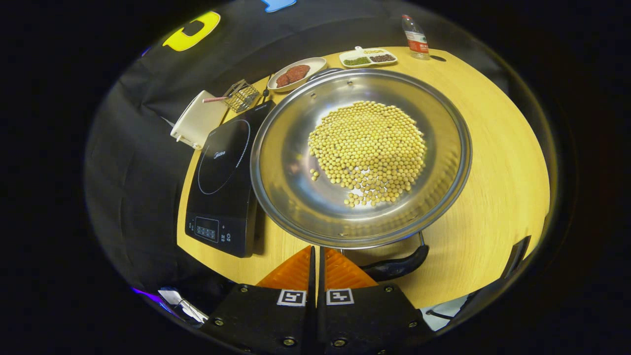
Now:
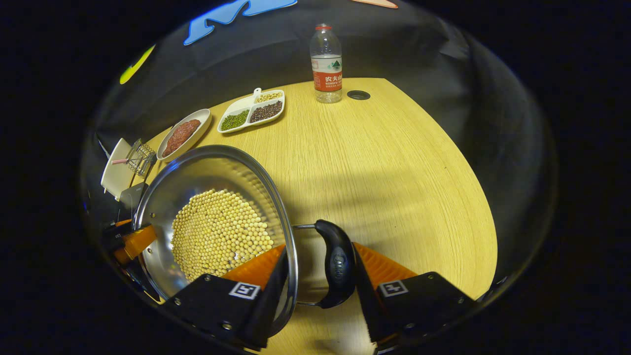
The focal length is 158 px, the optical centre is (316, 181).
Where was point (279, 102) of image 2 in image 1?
[387, 54]
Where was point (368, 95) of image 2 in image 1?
[444, 59]
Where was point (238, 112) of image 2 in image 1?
[354, 58]
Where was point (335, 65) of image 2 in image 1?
[423, 39]
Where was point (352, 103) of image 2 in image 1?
[438, 62]
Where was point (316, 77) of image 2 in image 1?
[412, 43]
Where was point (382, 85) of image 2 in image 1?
[449, 55]
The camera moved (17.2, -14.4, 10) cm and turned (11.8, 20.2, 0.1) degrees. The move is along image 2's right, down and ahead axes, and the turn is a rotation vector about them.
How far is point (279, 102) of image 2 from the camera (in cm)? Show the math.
Same point in image 1: (387, 54)
Lens distortion: too large to triangulate
Depth by eye ≈ 30.5 cm
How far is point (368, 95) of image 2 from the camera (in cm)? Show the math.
Same point in image 1: (444, 59)
Lens distortion: too large to triangulate
Depth by eye ≈ 31.1 cm
